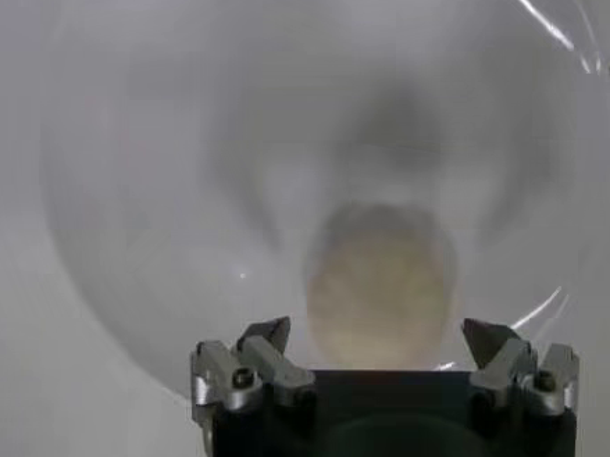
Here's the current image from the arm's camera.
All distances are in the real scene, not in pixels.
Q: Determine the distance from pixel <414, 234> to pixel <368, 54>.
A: Approximately 10.8 cm.
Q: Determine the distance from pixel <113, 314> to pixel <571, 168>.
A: Approximately 28.7 cm.
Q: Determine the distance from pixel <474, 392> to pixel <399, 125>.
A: Approximately 16.7 cm.
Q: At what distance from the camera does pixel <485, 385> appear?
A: Maybe 14.5 cm.
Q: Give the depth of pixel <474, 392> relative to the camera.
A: That's 14.6 cm.
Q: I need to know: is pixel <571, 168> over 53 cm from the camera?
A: no
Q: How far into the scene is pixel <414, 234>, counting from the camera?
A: Looks like 27.3 cm.
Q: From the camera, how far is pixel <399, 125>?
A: Approximately 26.7 cm.
